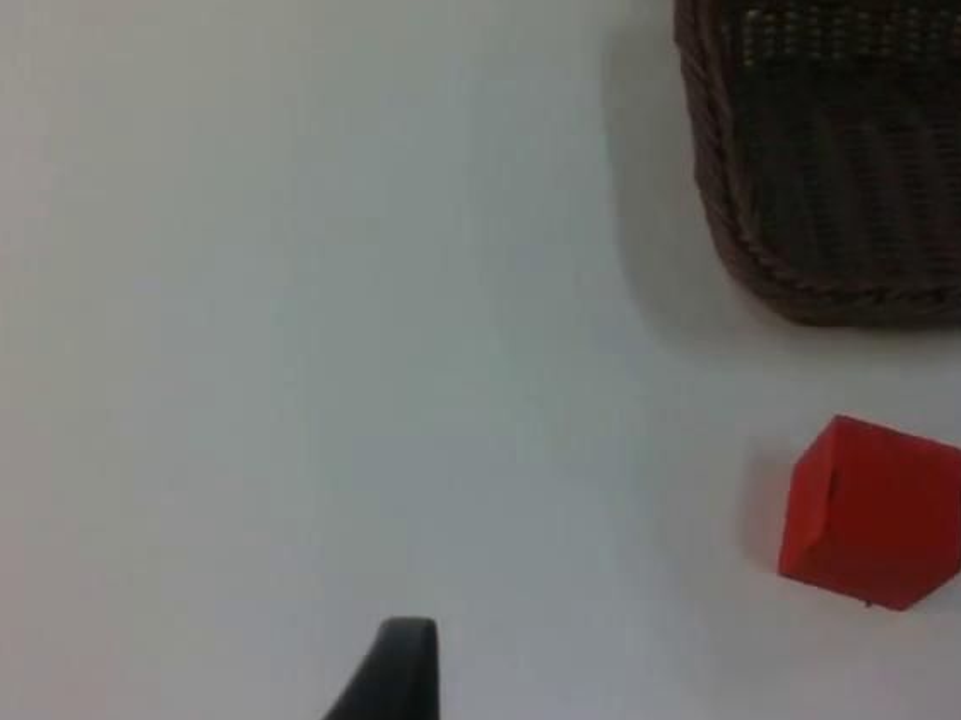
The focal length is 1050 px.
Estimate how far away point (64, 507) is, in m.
0.401
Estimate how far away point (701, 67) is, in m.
0.440
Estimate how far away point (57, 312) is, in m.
0.440
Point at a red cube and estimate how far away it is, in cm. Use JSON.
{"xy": [872, 510], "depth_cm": 37.1}
